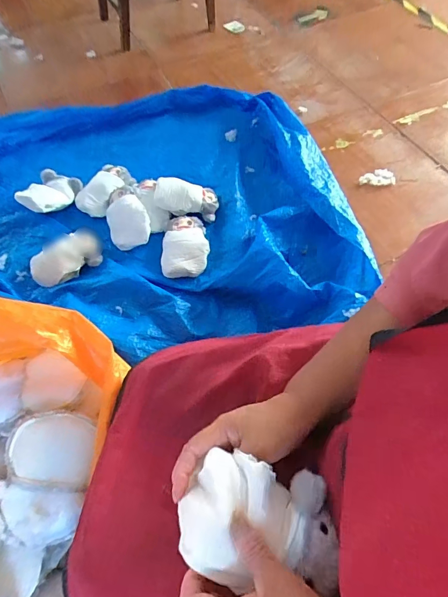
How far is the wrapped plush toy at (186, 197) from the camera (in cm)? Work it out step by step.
Endpoints: (154, 190), (218, 209)
Actual span ≈ 19.0 cm
Apparent span = √((218 - 154)² + (209 - 190)²) = 67 px
Focal length ≈ 380 px
Distance = focal length × actual span / apparent span = 380 × 19.0 / 67 = 107.8 cm
